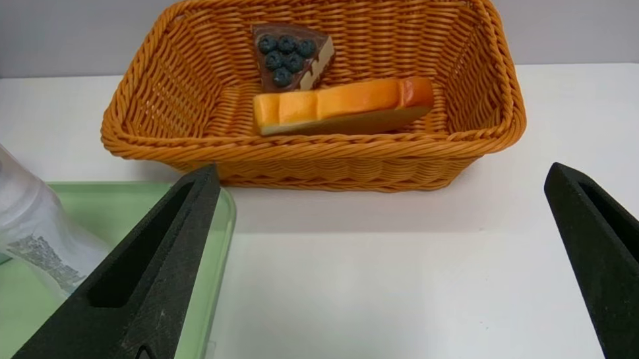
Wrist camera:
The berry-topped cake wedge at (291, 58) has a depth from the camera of 36cm.
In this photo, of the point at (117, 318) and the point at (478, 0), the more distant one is the point at (478, 0).
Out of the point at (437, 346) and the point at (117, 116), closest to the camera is the point at (437, 346).
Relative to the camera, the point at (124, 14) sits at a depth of 44cm.
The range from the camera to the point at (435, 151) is 27cm.
